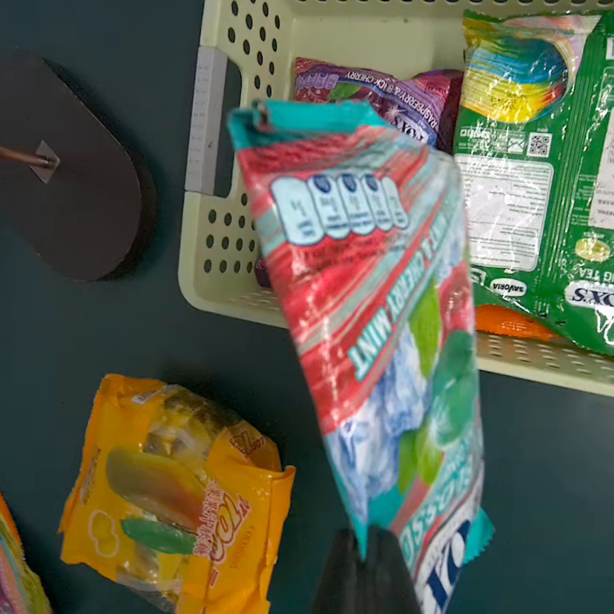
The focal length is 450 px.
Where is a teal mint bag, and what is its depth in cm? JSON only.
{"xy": [358, 303], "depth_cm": 8.5}
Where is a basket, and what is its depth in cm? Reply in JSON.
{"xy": [600, 386], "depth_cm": 20.9}
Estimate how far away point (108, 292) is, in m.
0.38
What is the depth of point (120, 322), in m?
0.38
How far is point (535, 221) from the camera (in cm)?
24.9
